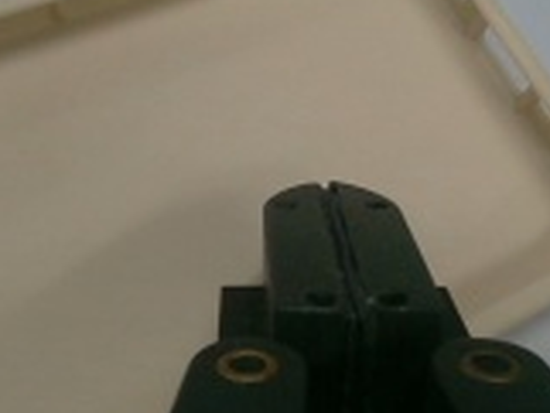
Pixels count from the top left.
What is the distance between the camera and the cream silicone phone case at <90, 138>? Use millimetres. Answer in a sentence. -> The cream silicone phone case at <90, 138> lies at roughly 121 millimeters from the camera.
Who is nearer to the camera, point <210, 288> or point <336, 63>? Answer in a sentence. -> Between point <210, 288> and point <336, 63>, the one that comes first in depth is point <210, 288>.
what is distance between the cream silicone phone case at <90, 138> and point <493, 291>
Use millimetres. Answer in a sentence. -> In the real scene, the cream silicone phone case at <90, 138> and point <493, 291> are separated by 69 millimeters, point to point.
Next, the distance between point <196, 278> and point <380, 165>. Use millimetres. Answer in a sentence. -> As the crow flies, point <196, 278> to point <380, 165> is 36 millimeters.
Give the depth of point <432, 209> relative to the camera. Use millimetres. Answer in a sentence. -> Point <432, 209> has a depth from the camera of 121 millimeters.
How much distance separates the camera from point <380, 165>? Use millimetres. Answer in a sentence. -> Point <380, 165> sits 123 millimeters from the camera.
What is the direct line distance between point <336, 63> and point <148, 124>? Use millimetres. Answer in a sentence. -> Measured point to point, point <336, 63> and point <148, 124> are 39 millimeters apart.
